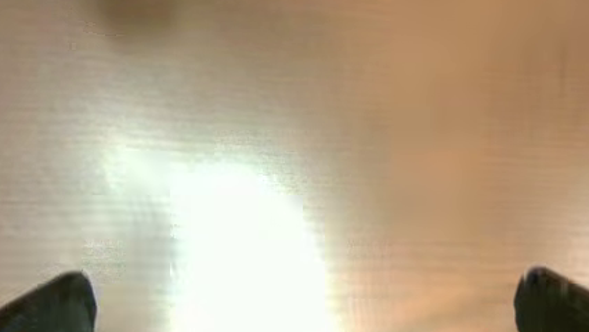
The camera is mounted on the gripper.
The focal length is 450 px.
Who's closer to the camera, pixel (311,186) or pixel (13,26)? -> Pixel (13,26).
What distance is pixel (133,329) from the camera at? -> Roughly 9.1 inches.
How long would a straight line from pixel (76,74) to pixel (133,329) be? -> Roughly 5.1 inches.
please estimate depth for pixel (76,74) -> Roughly 7.0 inches.
